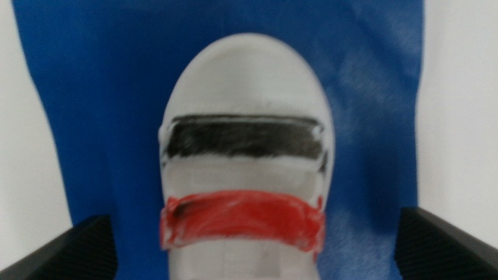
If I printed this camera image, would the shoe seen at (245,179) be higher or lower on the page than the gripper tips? higher
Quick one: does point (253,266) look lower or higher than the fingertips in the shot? lower
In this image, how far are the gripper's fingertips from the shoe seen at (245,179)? 2.5 centimeters
